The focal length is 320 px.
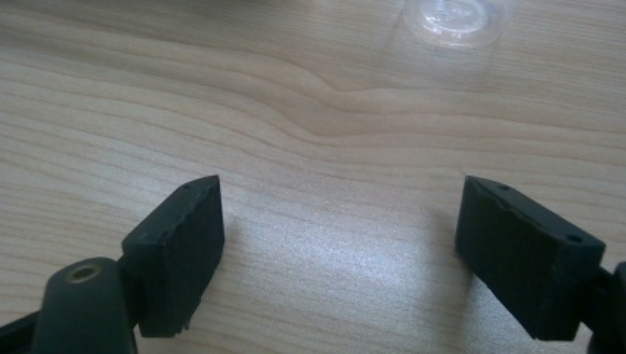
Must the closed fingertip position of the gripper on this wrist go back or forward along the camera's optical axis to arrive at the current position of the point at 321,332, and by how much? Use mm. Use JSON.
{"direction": "back", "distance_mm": 21}

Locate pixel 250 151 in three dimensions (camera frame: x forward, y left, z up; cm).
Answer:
(12.1, 2.3, 1.0)

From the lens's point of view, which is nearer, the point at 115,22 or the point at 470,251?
the point at 470,251

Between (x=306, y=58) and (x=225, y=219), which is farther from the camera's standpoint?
(x=306, y=58)

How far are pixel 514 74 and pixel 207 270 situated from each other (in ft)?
0.480

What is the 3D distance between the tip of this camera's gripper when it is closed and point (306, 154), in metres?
0.020

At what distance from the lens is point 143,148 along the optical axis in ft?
0.401

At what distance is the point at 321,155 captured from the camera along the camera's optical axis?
0.120 metres

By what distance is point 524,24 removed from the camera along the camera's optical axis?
15.6 cm

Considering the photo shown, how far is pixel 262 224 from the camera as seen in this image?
10.7 cm

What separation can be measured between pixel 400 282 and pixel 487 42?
12.2 centimetres

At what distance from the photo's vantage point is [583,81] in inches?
5.40

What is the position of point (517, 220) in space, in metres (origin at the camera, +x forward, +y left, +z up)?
(0.068, -0.044, -0.009)

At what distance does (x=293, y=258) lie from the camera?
102 millimetres

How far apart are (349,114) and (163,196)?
7.6 cm

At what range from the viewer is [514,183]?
11.4 cm

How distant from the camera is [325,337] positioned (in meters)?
0.091

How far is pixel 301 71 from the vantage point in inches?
5.56

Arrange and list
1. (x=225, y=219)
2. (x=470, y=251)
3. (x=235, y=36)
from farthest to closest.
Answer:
(x=235, y=36) → (x=225, y=219) → (x=470, y=251)

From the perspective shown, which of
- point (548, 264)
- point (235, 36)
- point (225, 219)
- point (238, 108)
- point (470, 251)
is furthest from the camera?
point (235, 36)

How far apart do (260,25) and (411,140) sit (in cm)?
9.4

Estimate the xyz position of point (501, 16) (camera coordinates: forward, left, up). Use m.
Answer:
(0.159, -0.094, 0.080)

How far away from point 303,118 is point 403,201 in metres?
0.051

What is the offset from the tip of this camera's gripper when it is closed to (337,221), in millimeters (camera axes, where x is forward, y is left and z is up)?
(-5, 0, -9)

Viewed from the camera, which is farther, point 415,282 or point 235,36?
point 235,36

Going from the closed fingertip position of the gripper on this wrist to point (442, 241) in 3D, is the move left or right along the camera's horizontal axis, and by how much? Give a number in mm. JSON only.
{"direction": "right", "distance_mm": 33}

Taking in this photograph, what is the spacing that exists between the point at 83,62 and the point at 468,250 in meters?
0.175
